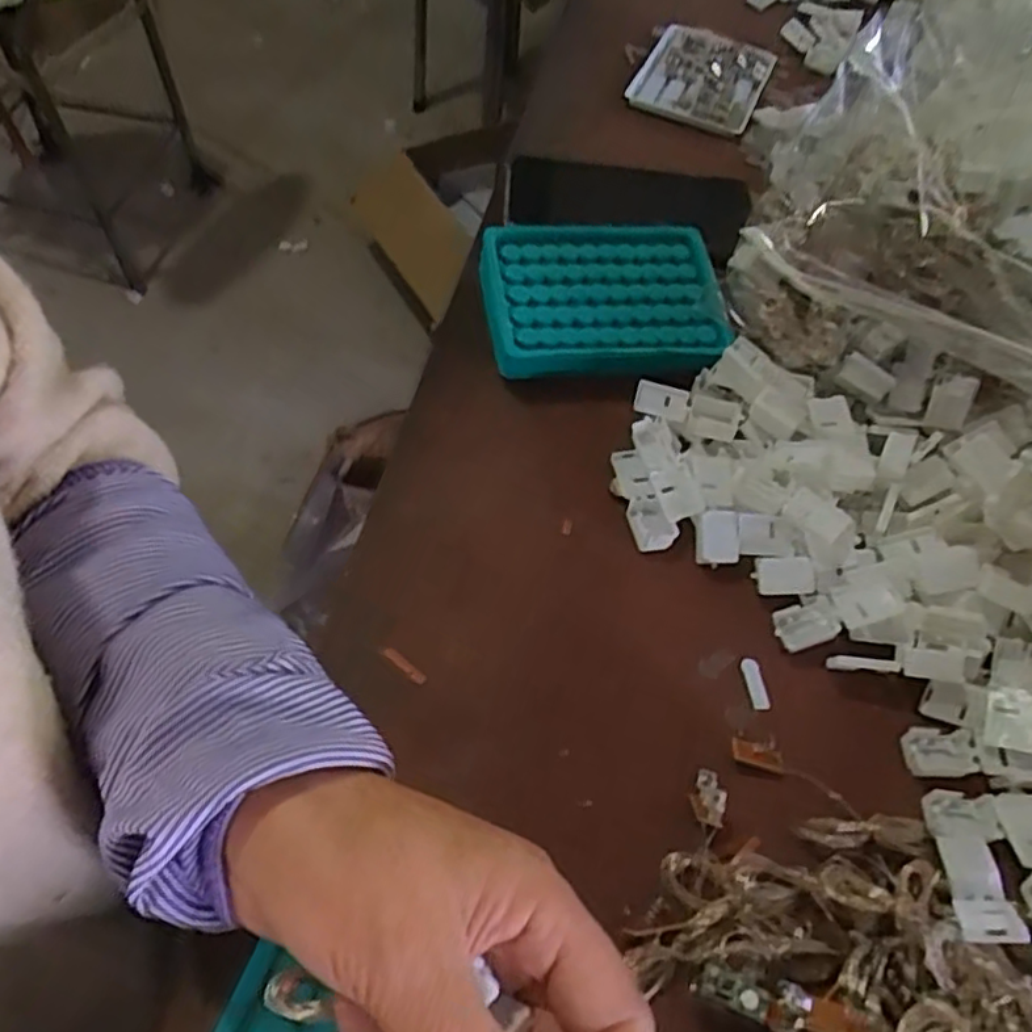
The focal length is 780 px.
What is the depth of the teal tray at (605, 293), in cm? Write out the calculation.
Edges: (482, 302), (723, 297)
Actual span ≈ 13.8 cm
Span in pixels = √((723 - 482)² + (302 - 297)²) = 241 px
Depth = focal length · actual span / span in pixels = 780 · 13.8 / 241 = 44.7 cm
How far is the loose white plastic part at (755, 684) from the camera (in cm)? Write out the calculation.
Edges: (747, 657), (764, 712)
Actual span ≈ 2.6 cm
Span in pixels = √((764 - 747)² + (712 - 657)²) = 58 px
Depth = focal length · actual span / span in pixels = 780 · 2.6 / 58 = 35.0 cm
